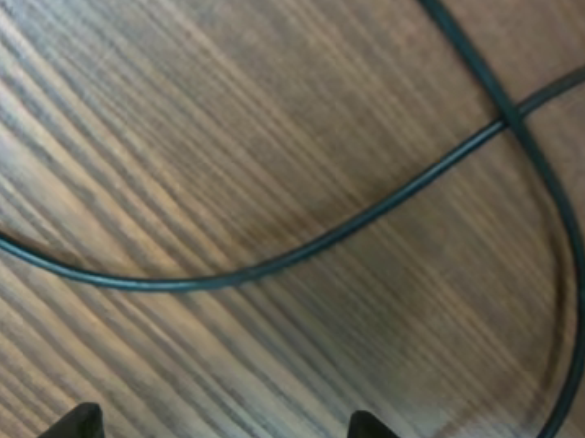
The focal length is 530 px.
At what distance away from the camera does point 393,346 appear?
0.154m

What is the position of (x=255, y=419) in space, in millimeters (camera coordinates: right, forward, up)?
(-11, 153, -59)

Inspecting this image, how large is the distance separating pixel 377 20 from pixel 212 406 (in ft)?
0.365

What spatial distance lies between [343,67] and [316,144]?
1.9 centimetres

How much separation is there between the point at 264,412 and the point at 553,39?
0.407 ft

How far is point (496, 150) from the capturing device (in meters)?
0.144

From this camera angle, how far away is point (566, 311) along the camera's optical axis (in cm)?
16.2

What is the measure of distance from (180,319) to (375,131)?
0.232ft

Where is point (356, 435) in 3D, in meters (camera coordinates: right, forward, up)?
(0.011, 0.089, -0.037)

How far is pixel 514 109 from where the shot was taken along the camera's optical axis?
5.53 inches

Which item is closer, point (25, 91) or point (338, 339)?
point (25, 91)

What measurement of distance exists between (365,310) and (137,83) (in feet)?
0.278

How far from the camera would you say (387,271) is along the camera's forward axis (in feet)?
0.483

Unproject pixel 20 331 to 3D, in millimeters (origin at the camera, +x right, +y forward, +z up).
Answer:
(-73, 132, -30)

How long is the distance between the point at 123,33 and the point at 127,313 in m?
0.070

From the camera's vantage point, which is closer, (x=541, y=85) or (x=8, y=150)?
(x=8, y=150)

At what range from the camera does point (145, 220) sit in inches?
5.15

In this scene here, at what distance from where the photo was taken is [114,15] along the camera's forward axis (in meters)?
0.117

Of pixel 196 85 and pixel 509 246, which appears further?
pixel 509 246

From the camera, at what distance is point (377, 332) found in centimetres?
15.2

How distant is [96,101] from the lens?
121mm
